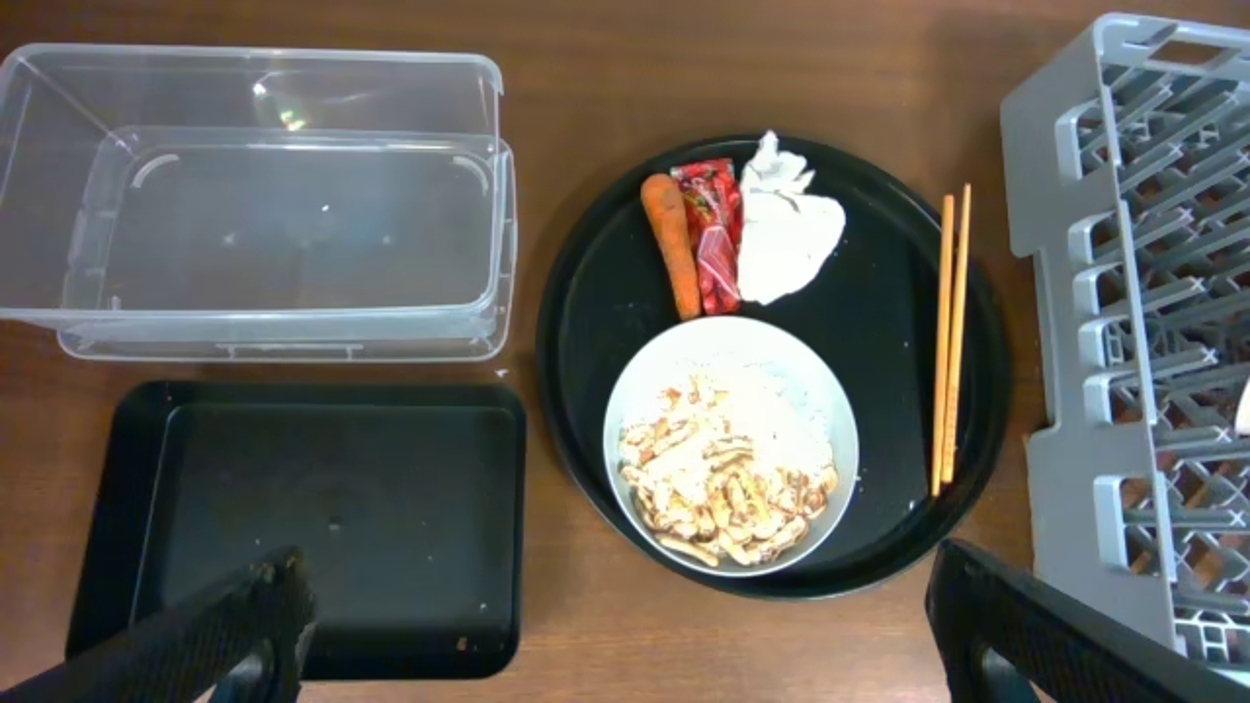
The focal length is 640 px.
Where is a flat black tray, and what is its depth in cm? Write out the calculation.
Position in the image: (313, 518)
Edge pixels: (90, 529), (521, 534)
Apparent span = sqrt((521 - 90)^2 + (534 - 529)^2) = 431 px
True span: about 27.9 cm
Depth = focal length * true span / apparent span = 640 * 27.9 / 431 = 41.4 cm
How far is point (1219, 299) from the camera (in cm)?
47.9
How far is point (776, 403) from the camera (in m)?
0.483
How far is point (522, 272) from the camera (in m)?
0.509
